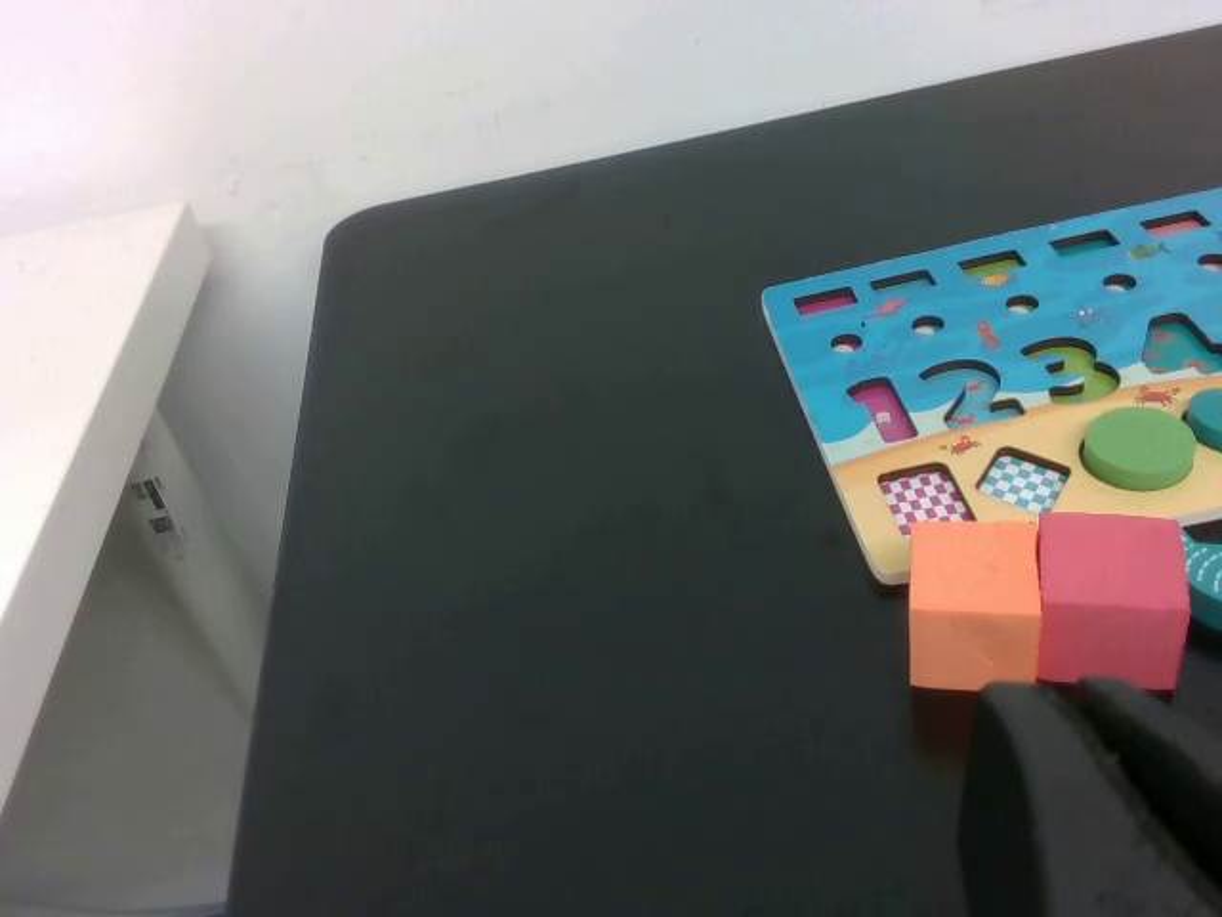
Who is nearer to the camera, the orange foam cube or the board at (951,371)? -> The orange foam cube.
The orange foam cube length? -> Approx. 5 centimeters.
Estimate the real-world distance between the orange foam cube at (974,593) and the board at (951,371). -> Approx. 14 centimeters.
